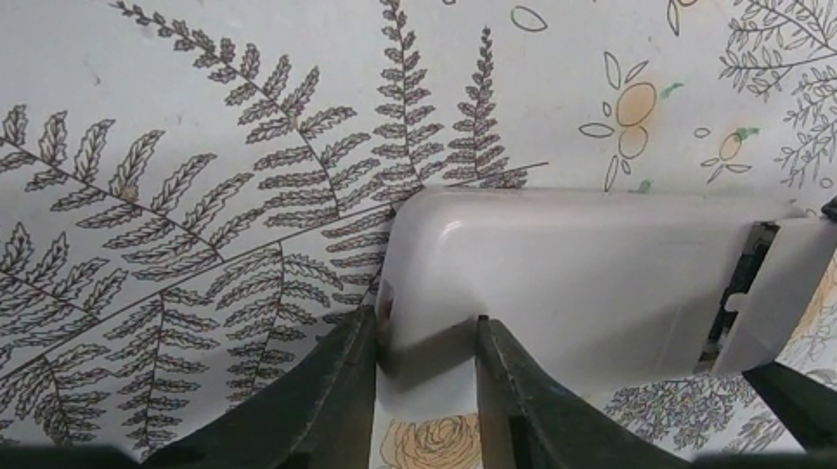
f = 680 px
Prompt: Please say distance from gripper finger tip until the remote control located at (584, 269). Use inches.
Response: Around 1.6 in

